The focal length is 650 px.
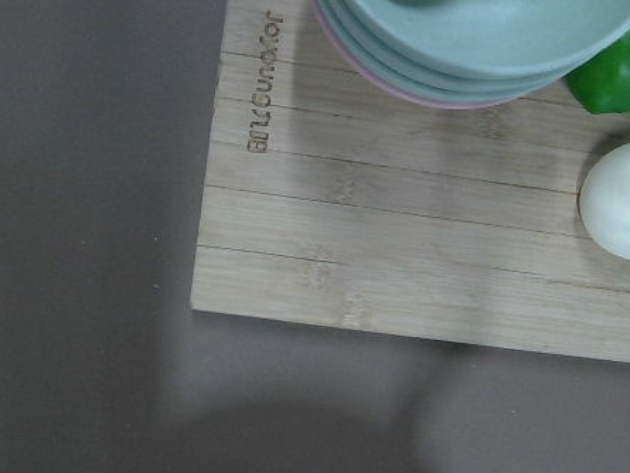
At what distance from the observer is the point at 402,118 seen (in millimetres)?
334

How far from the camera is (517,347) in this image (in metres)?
0.346

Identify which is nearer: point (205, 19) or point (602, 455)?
point (205, 19)

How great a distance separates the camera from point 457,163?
33.7 centimetres

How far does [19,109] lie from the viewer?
341 millimetres

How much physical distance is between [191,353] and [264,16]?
0.179 meters

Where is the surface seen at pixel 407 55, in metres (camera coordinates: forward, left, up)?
(0.230, -0.032, 0.063)

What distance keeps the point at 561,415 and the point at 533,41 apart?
0.705 ft

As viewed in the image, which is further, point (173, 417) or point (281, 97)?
point (173, 417)

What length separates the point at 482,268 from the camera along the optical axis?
0.341 meters

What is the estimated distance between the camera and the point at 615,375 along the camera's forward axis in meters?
0.364

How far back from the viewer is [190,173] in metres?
0.346

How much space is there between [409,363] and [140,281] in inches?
5.98

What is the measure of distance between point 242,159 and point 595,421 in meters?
0.243

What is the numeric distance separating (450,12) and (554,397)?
0.218 metres

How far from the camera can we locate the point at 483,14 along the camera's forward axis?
274mm

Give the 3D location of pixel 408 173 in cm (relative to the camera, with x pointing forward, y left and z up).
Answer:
(33.6, -4.8, 3.2)

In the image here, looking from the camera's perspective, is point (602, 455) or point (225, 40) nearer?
point (225, 40)

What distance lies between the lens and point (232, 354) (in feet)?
1.159

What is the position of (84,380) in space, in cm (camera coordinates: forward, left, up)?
(35.0, 12.3, -7.7)

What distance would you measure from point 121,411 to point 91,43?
0.639 ft
